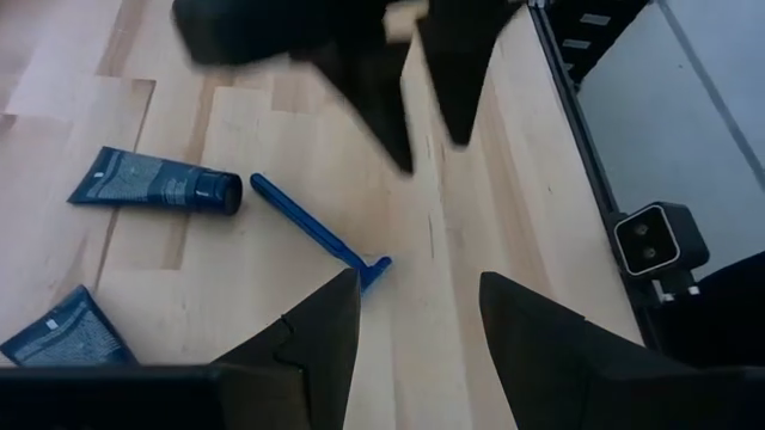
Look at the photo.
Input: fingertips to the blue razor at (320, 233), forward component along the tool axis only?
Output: 13.9 centimeters
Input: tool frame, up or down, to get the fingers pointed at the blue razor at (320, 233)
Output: down
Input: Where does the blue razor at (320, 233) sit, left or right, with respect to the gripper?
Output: left
